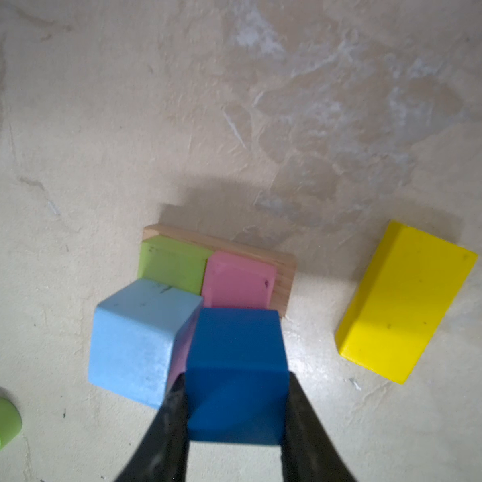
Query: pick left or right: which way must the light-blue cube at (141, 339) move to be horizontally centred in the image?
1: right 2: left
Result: 1: right
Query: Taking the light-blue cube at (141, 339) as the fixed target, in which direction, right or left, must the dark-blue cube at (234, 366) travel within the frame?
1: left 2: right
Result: 1: left
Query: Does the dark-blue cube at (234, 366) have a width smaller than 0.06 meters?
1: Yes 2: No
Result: 1: Yes
